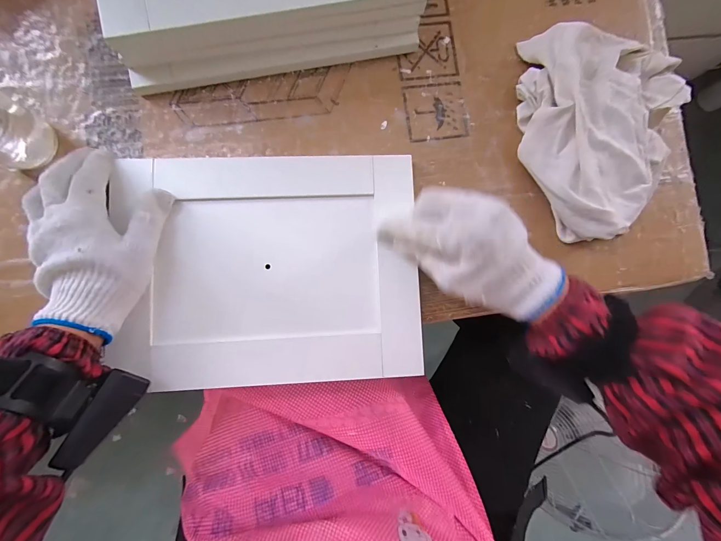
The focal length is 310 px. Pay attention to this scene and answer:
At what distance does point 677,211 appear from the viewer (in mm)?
334

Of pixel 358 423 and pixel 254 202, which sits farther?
pixel 358 423

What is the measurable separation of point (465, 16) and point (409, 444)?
47.0cm

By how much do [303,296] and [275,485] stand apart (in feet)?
0.709

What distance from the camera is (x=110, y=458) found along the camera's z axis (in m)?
0.946

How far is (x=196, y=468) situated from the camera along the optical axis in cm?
36.5

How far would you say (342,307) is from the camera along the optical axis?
0.977ft

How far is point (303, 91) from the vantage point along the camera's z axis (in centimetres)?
31.5

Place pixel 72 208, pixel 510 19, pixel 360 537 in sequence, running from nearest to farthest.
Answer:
pixel 72 208
pixel 360 537
pixel 510 19

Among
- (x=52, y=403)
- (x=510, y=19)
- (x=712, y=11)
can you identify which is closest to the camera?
(x=52, y=403)

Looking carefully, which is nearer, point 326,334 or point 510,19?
point 326,334

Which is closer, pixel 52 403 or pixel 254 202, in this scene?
pixel 52 403

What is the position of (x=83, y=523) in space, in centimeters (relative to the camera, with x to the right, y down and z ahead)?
(-80.5, 73.4, 89.0)

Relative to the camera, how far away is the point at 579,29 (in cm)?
29.0

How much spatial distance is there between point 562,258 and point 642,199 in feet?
0.305

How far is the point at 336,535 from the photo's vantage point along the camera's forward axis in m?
0.299

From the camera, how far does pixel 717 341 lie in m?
0.213

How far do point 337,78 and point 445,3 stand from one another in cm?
14.4

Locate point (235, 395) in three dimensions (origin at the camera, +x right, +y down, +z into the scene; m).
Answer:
(-0.148, 0.148, 0.363)

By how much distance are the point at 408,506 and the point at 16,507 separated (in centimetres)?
33.0

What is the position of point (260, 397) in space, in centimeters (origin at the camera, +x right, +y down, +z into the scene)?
(-11.4, 14.6, 35.1)

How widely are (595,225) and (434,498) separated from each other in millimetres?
333

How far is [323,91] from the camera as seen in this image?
315 millimetres
